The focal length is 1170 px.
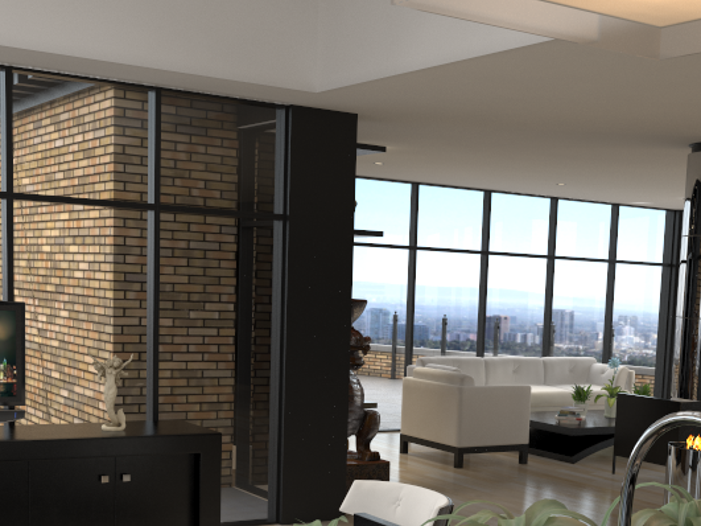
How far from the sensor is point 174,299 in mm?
7480

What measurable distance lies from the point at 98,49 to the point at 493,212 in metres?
7.61

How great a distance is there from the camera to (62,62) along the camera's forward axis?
6752 millimetres

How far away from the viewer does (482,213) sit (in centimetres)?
1351

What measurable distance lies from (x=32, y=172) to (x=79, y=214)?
13.7 inches

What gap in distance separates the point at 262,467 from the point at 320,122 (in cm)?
229

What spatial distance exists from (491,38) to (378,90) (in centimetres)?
139

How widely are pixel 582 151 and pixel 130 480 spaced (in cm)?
463

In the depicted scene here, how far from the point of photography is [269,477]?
25.6 ft

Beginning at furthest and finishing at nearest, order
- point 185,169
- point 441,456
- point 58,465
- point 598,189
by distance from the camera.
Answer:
point 598,189
point 441,456
point 185,169
point 58,465

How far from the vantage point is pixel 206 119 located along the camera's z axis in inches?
299

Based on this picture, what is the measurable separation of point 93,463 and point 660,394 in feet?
33.0

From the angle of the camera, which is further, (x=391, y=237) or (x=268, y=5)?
(x=391, y=237)

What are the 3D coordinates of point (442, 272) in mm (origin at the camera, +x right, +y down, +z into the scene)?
(1042, 112, 13248)

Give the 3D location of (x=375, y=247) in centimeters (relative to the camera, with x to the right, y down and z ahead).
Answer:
(28, -15, 1282)

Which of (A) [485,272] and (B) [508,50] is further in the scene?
(A) [485,272]

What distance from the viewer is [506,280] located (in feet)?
44.9

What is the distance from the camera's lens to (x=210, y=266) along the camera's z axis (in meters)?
7.59

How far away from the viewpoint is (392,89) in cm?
692

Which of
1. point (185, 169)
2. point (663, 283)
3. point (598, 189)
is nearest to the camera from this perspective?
point (185, 169)

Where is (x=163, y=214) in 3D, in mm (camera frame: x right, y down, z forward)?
(-1138, -277, 7447)

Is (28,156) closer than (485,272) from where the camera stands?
Yes

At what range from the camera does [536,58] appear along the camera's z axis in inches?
227
